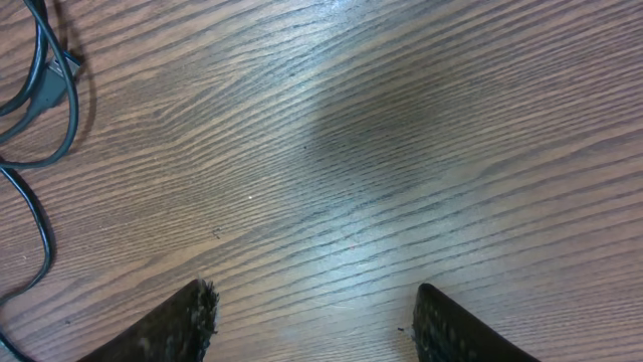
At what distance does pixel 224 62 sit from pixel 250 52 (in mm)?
16

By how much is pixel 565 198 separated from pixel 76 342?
0.39 m

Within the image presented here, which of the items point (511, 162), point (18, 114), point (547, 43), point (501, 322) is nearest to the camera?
point (547, 43)

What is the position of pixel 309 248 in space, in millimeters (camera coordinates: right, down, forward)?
(-6, 46, 218)

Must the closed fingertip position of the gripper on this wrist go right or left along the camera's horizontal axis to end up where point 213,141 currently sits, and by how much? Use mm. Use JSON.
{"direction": "left", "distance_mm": 62}

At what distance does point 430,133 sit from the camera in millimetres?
178

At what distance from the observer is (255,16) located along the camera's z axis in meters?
0.16

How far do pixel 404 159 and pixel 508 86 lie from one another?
0.06m

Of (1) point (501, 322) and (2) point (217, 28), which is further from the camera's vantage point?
(1) point (501, 322)

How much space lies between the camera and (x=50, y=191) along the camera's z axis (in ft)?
0.73

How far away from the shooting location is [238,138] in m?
0.19

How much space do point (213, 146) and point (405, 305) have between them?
0.551ft

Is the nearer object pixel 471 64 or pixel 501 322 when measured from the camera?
pixel 471 64

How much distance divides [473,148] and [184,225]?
0.618 feet

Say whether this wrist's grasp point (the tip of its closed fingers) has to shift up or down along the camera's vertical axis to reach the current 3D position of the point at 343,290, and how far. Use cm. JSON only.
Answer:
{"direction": "down", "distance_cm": 4.3}

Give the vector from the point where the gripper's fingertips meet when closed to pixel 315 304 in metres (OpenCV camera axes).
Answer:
(-0.002, 0.056, 0.143)

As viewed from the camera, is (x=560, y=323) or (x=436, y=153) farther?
(x=560, y=323)

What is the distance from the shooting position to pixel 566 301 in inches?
8.36

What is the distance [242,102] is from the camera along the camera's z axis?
0.18 meters

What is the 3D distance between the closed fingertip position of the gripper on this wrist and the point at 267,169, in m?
0.12

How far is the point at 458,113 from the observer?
17.2 centimetres

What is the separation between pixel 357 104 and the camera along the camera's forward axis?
0.18 m

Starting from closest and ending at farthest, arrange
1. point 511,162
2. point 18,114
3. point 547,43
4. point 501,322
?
1. point 547,43
2. point 511,162
3. point 18,114
4. point 501,322

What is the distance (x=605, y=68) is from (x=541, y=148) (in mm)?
45

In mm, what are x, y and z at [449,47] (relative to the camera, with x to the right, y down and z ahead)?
(64, -65, 160)

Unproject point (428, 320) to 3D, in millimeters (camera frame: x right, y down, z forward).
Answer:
(28, 36, 83)

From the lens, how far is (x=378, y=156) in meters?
0.19
